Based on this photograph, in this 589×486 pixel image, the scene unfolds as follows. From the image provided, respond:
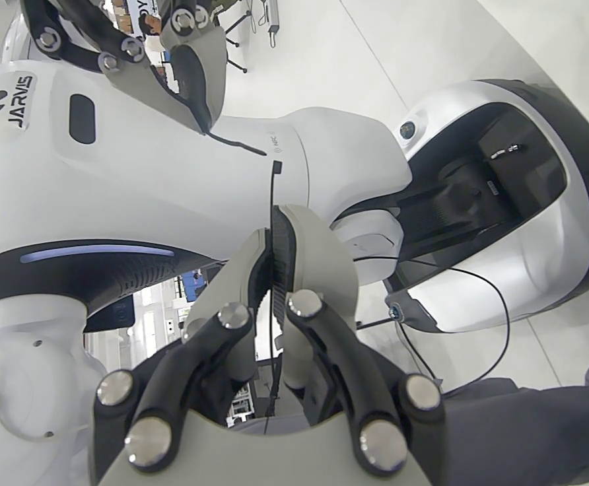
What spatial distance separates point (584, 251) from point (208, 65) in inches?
28.44

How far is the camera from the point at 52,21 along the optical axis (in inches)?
3.95

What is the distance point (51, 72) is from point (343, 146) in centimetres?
36.6

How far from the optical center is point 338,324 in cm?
8.3

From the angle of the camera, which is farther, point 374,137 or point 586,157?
point 586,157

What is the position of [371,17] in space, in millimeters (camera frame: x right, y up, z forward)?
(369, 1059, 1458)

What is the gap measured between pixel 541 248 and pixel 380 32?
126.0 centimetres

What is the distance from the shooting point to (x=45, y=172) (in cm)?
23.8

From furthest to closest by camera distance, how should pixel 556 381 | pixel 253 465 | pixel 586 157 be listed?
pixel 556 381 → pixel 586 157 → pixel 253 465

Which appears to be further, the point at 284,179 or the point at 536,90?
the point at 536,90

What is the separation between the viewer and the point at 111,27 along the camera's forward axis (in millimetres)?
108

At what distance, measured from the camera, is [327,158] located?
443mm

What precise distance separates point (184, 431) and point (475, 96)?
922 mm

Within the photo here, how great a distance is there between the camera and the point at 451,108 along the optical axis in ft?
2.62

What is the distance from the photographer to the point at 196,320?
8.3 centimetres

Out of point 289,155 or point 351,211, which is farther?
point 351,211

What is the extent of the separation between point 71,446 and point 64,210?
190 mm

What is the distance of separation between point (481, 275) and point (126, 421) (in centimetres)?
80.8

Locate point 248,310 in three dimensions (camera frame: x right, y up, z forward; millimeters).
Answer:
(-12, -17, 83)

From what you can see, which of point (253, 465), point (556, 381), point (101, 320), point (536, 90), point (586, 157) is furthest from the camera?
point (556, 381)

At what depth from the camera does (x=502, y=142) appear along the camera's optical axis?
0.76 m

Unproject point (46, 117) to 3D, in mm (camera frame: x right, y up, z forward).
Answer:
(-219, 112, 246)

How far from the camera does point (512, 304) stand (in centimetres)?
71.4
